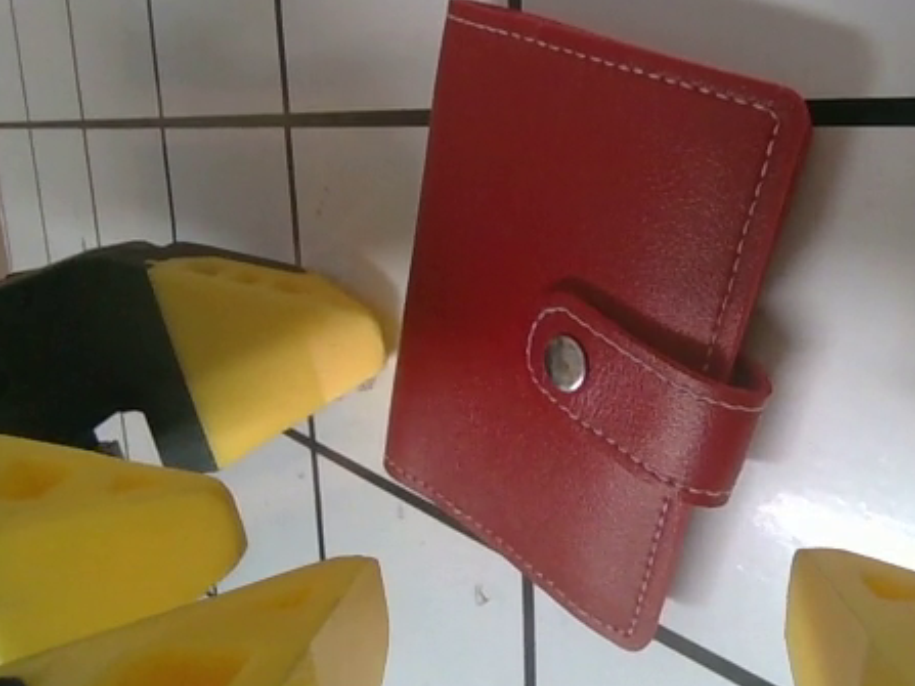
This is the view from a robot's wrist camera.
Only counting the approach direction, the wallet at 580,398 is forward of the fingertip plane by 2 in.
